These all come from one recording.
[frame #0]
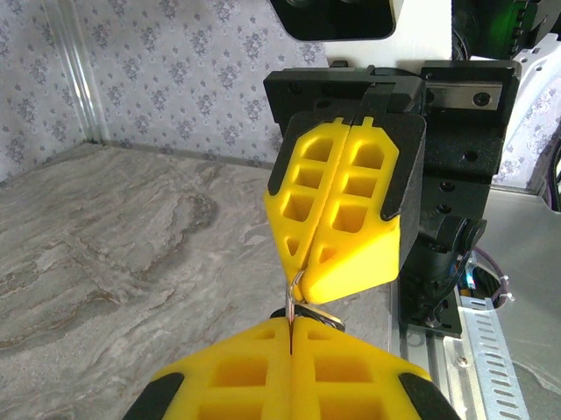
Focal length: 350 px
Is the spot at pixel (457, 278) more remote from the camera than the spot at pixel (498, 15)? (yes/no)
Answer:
Yes.
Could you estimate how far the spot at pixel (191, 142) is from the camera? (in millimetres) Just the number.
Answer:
836
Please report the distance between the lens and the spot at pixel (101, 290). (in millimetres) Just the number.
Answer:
435
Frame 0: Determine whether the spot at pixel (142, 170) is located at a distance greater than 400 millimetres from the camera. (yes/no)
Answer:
Yes.
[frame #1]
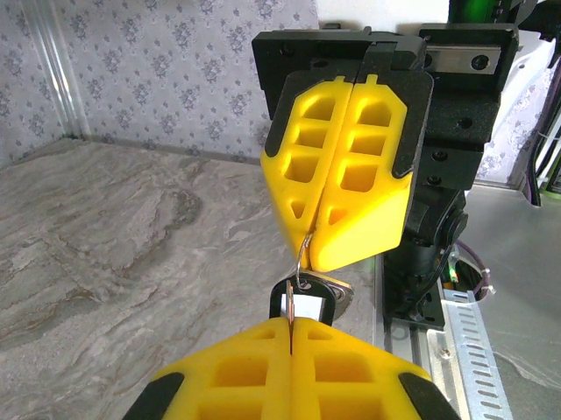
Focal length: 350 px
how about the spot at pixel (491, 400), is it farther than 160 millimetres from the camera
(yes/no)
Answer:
Yes.
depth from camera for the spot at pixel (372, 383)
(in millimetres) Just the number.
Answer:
62
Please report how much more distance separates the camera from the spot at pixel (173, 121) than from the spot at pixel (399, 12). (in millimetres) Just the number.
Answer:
647
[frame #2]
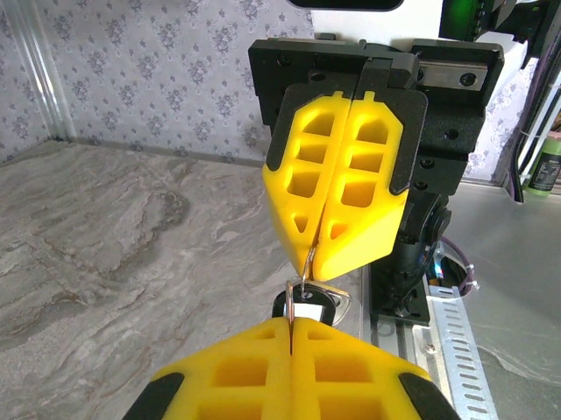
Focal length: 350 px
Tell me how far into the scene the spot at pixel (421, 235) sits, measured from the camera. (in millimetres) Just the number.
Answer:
395
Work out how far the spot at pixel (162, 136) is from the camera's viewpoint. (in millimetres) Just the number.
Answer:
815
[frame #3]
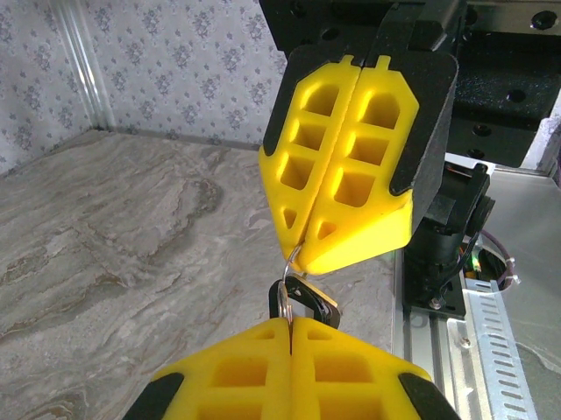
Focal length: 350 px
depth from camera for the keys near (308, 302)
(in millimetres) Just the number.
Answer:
108
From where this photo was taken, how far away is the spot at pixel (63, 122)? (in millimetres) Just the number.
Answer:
783
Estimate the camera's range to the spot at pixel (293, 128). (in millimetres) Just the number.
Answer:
108
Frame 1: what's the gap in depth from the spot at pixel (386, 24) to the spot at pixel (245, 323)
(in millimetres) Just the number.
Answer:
244
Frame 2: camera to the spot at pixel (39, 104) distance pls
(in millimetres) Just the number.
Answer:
779
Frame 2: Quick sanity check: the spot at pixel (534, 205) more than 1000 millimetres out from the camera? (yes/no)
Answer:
No.
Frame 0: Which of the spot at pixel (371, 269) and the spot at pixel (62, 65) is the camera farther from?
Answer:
spot at pixel (62, 65)
